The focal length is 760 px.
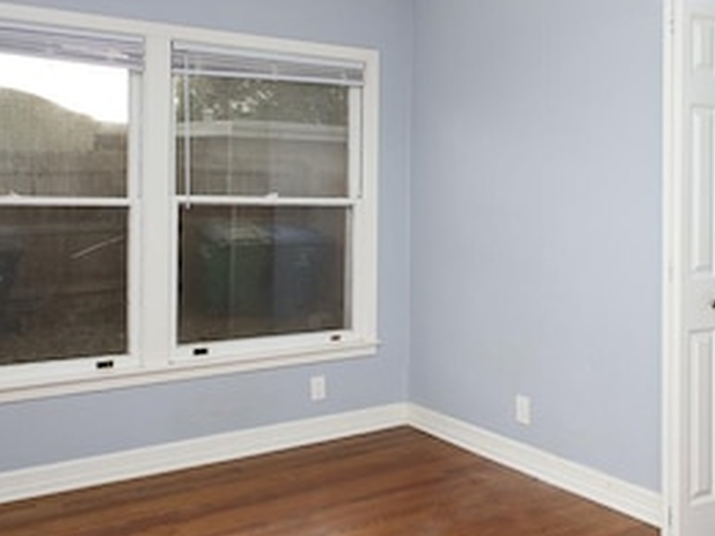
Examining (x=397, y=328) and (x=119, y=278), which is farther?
(x=397, y=328)

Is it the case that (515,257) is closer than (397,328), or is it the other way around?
(515,257)

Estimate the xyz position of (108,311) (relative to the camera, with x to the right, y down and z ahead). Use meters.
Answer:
(-1.24, 0.21, 3.82)

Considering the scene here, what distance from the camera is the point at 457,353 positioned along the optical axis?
4.37 meters

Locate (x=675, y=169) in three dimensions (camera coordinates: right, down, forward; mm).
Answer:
(1212, -386, 2852)

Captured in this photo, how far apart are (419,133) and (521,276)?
3.91 feet

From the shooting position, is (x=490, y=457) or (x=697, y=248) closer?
(x=697, y=248)

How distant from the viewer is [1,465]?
3519 millimetres

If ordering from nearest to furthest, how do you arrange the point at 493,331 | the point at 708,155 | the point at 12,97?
the point at 708,155 → the point at 12,97 → the point at 493,331

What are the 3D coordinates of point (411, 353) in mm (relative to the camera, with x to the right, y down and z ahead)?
(332, 507, 4708)

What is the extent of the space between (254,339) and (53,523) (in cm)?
138

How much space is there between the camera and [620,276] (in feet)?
11.1

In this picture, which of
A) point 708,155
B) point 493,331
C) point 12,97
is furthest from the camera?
point 493,331

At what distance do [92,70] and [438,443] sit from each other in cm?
273

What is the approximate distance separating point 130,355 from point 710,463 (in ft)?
8.77

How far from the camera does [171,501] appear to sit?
11.6 feet

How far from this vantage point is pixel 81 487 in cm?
368

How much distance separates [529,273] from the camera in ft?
12.7

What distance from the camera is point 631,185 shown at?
3.30m

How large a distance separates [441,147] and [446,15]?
2.52ft

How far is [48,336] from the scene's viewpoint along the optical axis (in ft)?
12.1

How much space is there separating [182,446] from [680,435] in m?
2.37

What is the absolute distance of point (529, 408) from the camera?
154 inches
